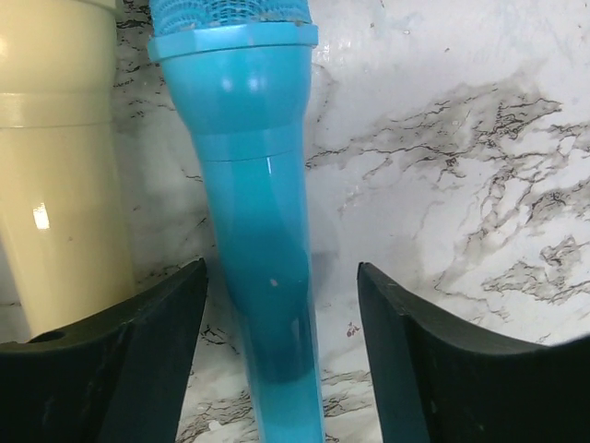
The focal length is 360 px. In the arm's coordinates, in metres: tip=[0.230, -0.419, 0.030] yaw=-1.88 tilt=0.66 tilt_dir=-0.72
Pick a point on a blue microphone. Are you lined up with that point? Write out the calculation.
Blue microphone: at (258, 231)
Going straight down, the gripper lands at: (282, 271)
Offset right in the image: about -0.015 m
Offset up in the image: about 0.027 m
Image right, in the arm's axes = (cos(yaw), sin(yaw)) = (cos(-1.88), sin(-1.88)) = (-0.304, -0.953)
Image up, in the arm's axes = (-sin(yaw), cos(yaw)) = (0.953, -0.304)
Move = offset right * image right + offset up * image up = -0.015 * (-0.304, -0.953) + 0.027 * (0.953, -0.304) = (0.030, 0.006) m
Target = tip + move = (0.230, -0.419) + (0.030, 0.006) = (0.260, -0.413) m
Length of the move = sqrt(0.030^2 + 0.006^2) = 0.031 m
Lined up (within 0.02 m)? 0.031 >= 0.02, so no
